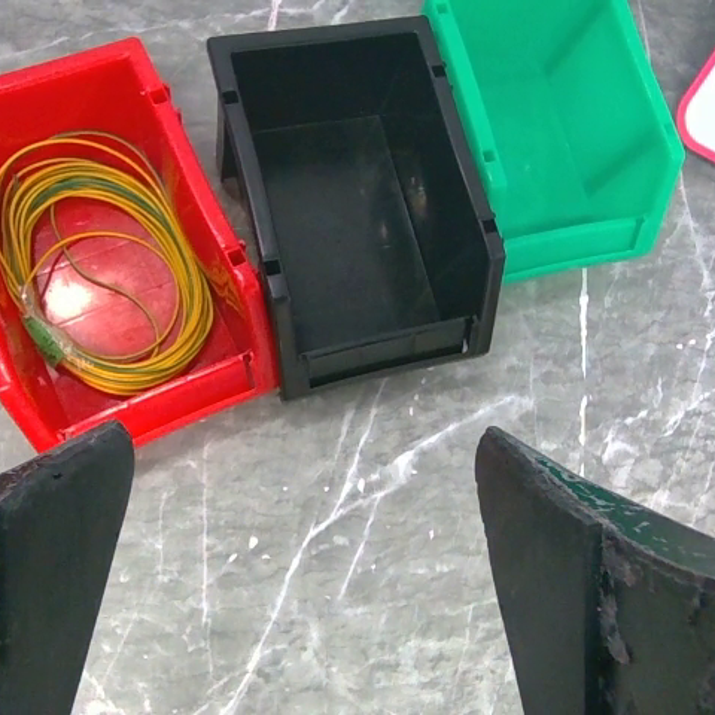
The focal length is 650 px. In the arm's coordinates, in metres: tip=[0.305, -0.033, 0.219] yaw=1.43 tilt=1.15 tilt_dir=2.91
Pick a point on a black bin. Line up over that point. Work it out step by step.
Black bin: pixel (323, 37)
Spot straight below the gripper: (240, 489)
Offset right in the picture ≈ 0.026 m
Offset up in the picture ≈ 0.222 m
Picture right, in the arm's axes = (cos(yaw), sin(yaw)) = (cos(1.43), sin(1.43)) = (0.140, 0.990)
Picture up, in the arm's axes = (-sin(yaw), cos(yaw)) = (-0.990, 0.140)
Move = offset right * picture right + offset up * picture up = 0.026 * (0.140, 0.990) + 0.222 * (-0.990, 0.140) = (-0.216, 0.057) m
New position = tip + move = (0.305, -0.033) + (-0.216, 0.057) = (0.089, 0.024) m
Distance to move = sqrt((-0.216)^2 + 0.057^2) = 0.223 m
Lined up before the move (within 0.02 m)? 0.223 >= 0.02, so no
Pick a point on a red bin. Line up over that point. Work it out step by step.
Red bin: pixel (18, 82)
Spot straight below the gripper: (240, 489)
Offset right in the picture ≈ -0.116 m
Offset up in the picture ≈ 0.175 m
Picture right, in the arm's axes = (cos(yaw), sin(yaw)) = (cos(1.43), sin(1.43)) = (0.140, 0.990)
Picture up, in the arm's axes = (-sin(yaw), cos(yaw)) = (-0.990, 0.140)
Move = offset right * picture right + offset up * picture up = -0.116 * (0.140, 0.990) + 0.175 * (-0.990, 0.140) = (-0.189, -0.090) m
New position = tip + move = (0.305, -0.033) + (-0.189, -0.090) = (0.116, -0.123) m
Distance to move = sqrt((-0.189)^2 + (-0.090)^2) = 0.209 m
Lined up before the move (within 0.02 m)? 0.209 >= 0.02, so no
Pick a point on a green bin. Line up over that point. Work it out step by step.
Green bin: pixel (577, 246)
Spot straight below the gripper: (240, 489)
Offset right in the picture ≈ 0.186 m
Offset up in the picture ≈ 0.141 m
Picture right, in the arm's axes = (cos(yaw), sin(yaw)) = (cos(1.43), sin(1.43)) = (0.140, 0.990)
Picture up, in the arm's axes = (-sin(yaw), cos(yaw)) = (-0.990, 0.140)
Move = offset right * picture right + offset up * picture up = 0.186 * (0.140, 0.990) + 0.141 * (-0.990, 0.140) = (-0.114, 0.204) m
New position = tip + move = (0.305, -0.033) + (-0.114, 0.204) = (0.191, 0.171) m
Distance to move = sqrt((-0.114)^2 + 0.204^2) = 0.234 m
Lined up before the move (within 0.02 m)? 0.234 >= 0.02, so no
